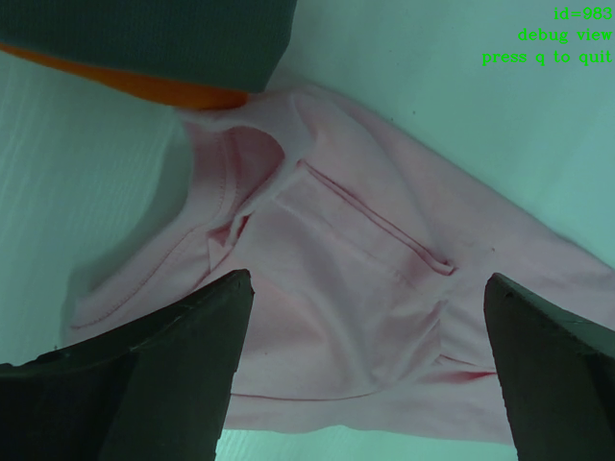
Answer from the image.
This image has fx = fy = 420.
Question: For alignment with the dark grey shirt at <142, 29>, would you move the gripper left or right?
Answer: Left, that's it.

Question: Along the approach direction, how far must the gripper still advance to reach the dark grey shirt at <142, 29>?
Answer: About 0.038 m, forward only.

